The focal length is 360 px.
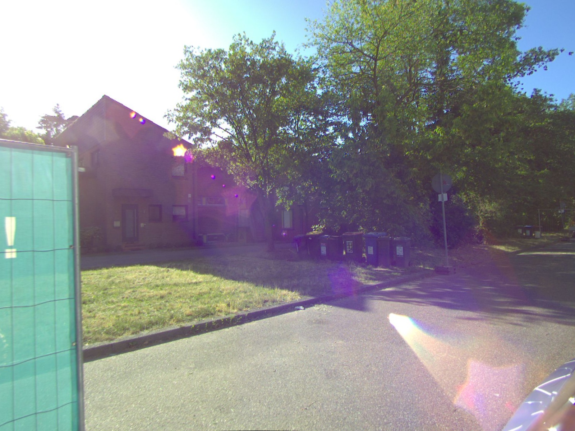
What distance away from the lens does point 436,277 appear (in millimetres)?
9784

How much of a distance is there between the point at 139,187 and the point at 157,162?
2.01 metres

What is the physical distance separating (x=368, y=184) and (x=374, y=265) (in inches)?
121

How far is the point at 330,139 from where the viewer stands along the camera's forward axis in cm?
2011

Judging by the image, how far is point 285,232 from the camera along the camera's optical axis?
29.8 meters

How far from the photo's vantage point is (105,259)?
14502 millimetres

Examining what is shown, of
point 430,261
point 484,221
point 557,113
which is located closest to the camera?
point 430,261

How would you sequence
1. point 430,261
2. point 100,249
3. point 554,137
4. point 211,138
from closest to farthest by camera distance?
point 430,261 < point 211,138 < point 100,249 < point 554,137

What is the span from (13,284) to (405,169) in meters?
11.4

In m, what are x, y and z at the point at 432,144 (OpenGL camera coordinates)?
(4.54, 2.17, -11.63)

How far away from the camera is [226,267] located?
11.1 metres

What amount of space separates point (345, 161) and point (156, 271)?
618 centimetres

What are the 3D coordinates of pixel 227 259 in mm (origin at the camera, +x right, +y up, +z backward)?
(-2320, -1638, -13588)

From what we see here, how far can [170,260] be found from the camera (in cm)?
1404

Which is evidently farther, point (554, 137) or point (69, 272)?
point (554, 137)

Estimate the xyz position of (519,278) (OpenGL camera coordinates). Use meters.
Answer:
(5.70, -1.50, -9.32)

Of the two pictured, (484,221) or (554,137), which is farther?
(554,137)

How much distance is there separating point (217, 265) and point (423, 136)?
781cm

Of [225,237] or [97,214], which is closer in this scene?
[97,214]

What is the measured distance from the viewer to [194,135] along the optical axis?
46.2ft

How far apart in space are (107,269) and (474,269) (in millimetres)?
11499

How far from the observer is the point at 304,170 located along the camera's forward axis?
1230 cm

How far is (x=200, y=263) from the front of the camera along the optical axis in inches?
504
